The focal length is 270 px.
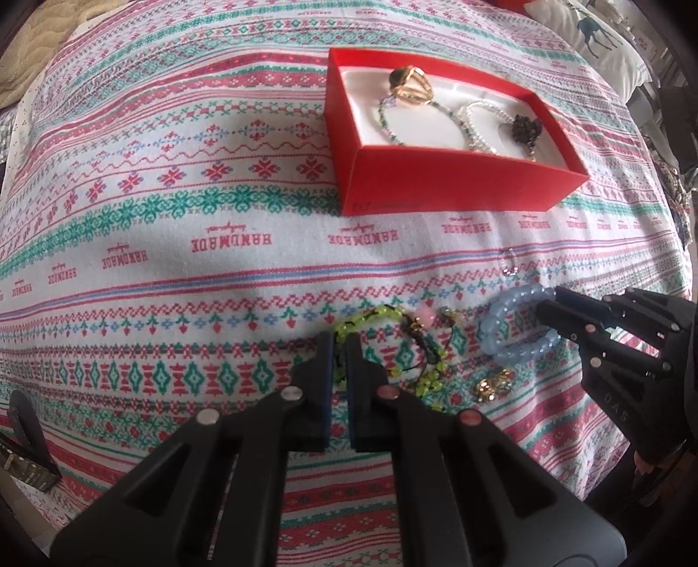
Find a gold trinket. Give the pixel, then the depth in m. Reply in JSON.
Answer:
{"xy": [493, 384], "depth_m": 0.128}

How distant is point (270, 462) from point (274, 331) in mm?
75

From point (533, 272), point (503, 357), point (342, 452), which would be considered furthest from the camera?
point (533, 272)

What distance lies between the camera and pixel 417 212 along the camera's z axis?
0.154 metres

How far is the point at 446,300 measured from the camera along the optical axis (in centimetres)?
14.2

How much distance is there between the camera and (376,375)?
88 millimetres

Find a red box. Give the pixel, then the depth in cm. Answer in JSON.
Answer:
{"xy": [458, 186], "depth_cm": 12.9}

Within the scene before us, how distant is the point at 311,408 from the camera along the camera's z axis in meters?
0.075

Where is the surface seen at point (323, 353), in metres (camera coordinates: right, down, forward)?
(-0.006, 0.030, 0.102)

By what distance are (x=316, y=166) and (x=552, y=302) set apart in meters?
0.176

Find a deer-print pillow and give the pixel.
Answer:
(598, 34)

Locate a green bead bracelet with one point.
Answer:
[392, 344]

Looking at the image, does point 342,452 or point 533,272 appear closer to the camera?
point 342,452

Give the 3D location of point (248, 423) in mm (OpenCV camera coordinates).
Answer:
(-25, 42, 65)

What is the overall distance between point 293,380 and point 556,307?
16.0 cm

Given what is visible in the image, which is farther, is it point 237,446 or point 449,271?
point 449,271

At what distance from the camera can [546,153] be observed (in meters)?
0.142

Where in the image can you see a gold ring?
[410, 85]

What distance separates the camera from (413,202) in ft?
0.465

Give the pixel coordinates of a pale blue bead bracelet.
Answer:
(510, 322)

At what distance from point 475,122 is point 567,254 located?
131 millimetres

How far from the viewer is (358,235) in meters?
0.148

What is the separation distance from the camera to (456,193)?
0.137 m
